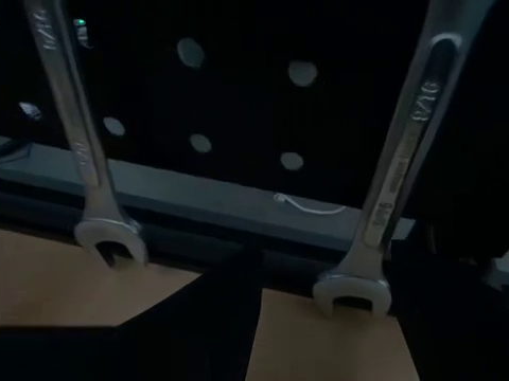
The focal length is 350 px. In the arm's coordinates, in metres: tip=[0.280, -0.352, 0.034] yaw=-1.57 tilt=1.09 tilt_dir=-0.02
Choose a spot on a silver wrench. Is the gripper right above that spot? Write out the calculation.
Silver wrench: at (455, 16)
Where the gripper would land: (316, 287)
Gap right in the picture: about 0.020 m
Gap up in the picture: about 0.016 m
Picture right, in the arm's axes = (cos(yaw), sin(yaw)) = (cos(-1.57), sin(-1.57)) = (0.001, -1.000)
Picture up, in the arm's axes = (-sin(yaw), cos(yaw)) = (1.000, 0.001)
Move = gap right * picture right + gap up * picture up = 0.020 * (0.001, -1.000) + 0.016 * (1.000, 0.001) = (0.016, -0.020) m
Target = tip + move = (0.280, -0.352) + (0.016, -0.020) = (0.296, -0.372) m
Length of the move = sqrt(0.016^2 + (-0.020)^2) = 0.026 m
Lined up (within 0.02 m)? 0.026 >= 0.02, so no
